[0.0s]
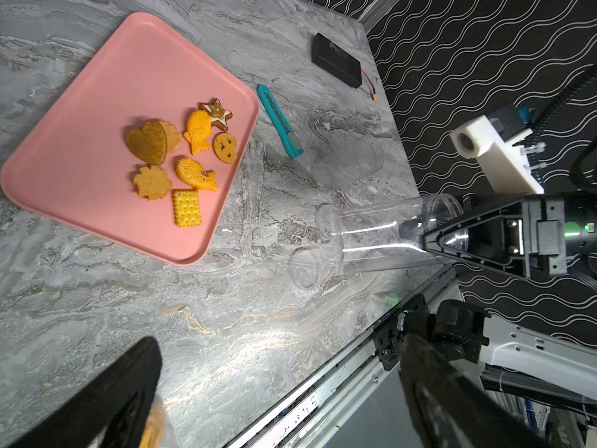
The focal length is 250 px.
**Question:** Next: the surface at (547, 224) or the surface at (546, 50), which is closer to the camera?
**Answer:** The surface at (547, 224) and the surface at (546, 50) differ in depth, and the closer of them is the surface at (547, 224).

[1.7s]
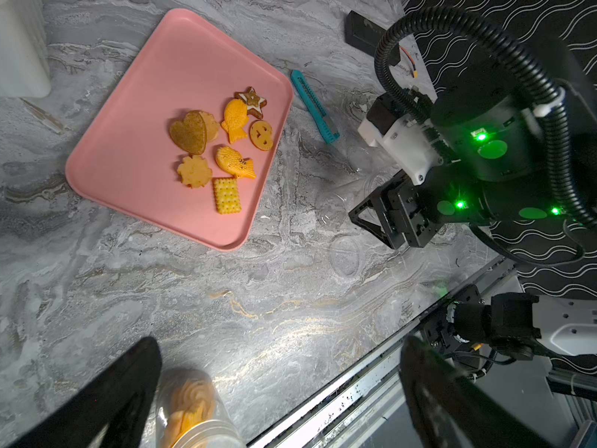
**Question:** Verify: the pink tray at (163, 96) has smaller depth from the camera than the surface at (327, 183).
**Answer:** Yes.

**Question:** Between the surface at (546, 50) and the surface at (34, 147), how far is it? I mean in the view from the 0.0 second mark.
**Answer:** In the real scene, the surface at (34, 147) and the surface at (546, 50) are separated by 88.5 cm, point to point.

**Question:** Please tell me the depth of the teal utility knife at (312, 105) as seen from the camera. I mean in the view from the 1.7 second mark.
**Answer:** The depth of the teal utility knife at (312, 105) is 45.0 cm.

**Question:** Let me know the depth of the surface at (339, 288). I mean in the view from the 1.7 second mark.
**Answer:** Relative to the camera, the surface at (339, 288) sits at a depth of 41.3 cm.

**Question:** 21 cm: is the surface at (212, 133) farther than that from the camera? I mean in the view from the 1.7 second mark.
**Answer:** Yes.

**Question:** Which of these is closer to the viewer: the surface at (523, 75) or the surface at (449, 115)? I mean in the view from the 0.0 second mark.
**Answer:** Between the surface at (523, 75) and the surface at (449, 115), the one more in the foreground is the surface at (523, 75).

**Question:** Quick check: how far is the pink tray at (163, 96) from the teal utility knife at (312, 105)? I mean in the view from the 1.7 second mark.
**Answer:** The estimated distance from the teal utility knife at (312, 105) to the pink tray at (163, 96) is 24.8 cm.

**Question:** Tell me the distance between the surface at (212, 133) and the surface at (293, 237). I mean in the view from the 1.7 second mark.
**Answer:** The actual distance between the surface at (212, 133) and the surface at (293, 237) is close to 18.3 cm.

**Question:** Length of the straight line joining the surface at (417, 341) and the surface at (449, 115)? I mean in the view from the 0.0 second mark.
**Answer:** From the surface at (417, 341) to the surface at (449, 115) it is 75.6 cm.

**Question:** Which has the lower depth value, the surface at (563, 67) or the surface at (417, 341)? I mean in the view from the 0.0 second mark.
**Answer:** Comparing how far the surface at (563, 67) and the surface at (417, 341) are from the camera, the nearer is the surface at (417, 341).

